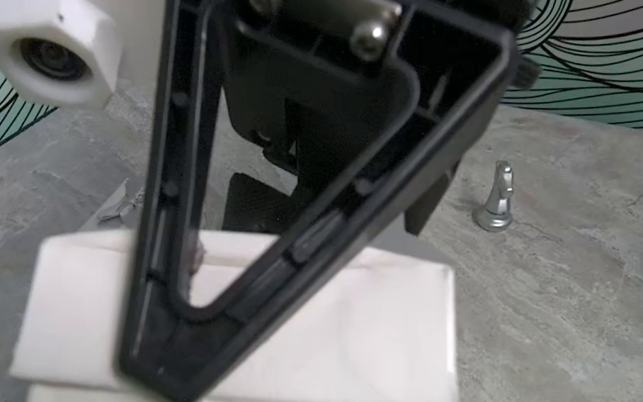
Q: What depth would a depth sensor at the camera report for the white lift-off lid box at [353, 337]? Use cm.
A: roughly 8.2 cm
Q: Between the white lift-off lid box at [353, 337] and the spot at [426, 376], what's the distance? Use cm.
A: roughly 1.4 cm
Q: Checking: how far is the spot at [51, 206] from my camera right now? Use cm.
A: roughly 45.3 cm
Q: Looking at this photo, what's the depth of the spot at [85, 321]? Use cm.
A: roughly 8.1 cm
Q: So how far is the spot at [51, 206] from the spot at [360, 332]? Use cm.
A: roughly 45.8 cm
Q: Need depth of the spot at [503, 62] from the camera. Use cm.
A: roughly 8.5 cm
